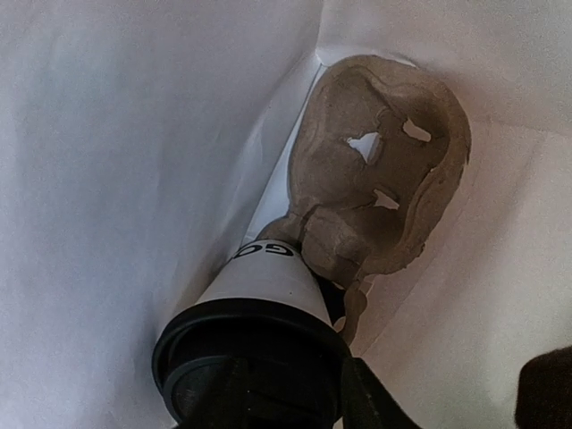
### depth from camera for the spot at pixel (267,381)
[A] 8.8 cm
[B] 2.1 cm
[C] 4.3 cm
[A]

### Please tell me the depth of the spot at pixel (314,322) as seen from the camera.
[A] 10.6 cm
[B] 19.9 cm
[A]

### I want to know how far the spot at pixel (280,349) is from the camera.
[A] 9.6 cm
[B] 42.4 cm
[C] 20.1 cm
[A]

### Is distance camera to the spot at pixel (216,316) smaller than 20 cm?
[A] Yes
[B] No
[A]

